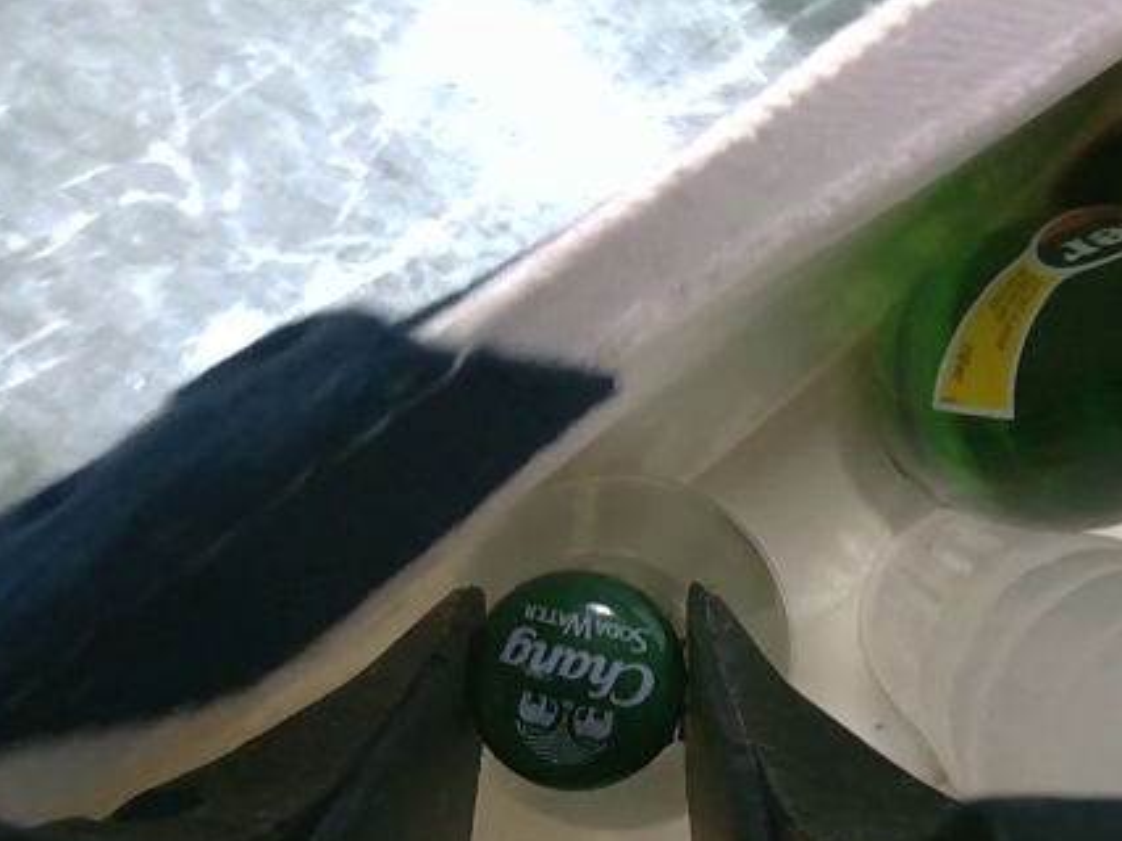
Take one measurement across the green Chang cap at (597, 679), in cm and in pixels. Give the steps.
Actual size ≈ 2.3 cm
Edges: (471, 679), (684, 679)
Size in pixels = 684 − 471 = 213 px
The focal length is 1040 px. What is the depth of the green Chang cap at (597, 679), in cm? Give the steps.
Depth = focal length × actual size ÷ size in pixels = 1040 × 2.3 ÷ 213 = 11.2 cm
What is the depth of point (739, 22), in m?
0.290
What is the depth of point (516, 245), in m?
0.298
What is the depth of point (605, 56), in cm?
29.3
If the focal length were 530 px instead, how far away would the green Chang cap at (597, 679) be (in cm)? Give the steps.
Depth = focal length × actual size ÷ size in pixels = 530 × 2.3 ÷ 213 = 5.7 cm
